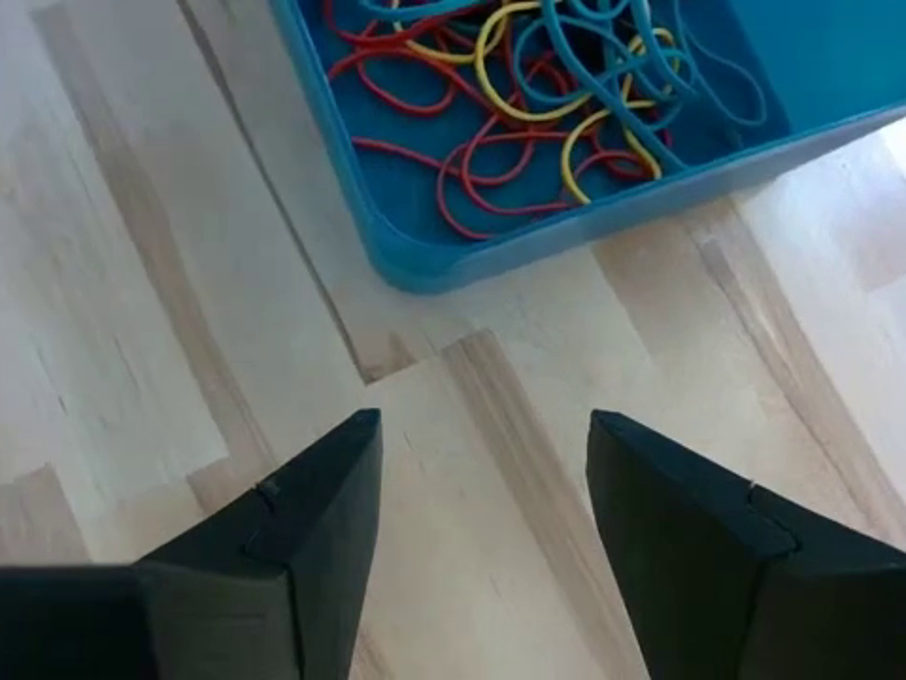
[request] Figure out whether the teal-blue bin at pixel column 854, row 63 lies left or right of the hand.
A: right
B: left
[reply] A
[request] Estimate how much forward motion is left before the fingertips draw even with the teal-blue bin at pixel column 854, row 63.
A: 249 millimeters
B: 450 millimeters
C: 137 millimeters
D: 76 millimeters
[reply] C
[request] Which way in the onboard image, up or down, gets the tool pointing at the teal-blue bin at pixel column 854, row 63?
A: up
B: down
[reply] A
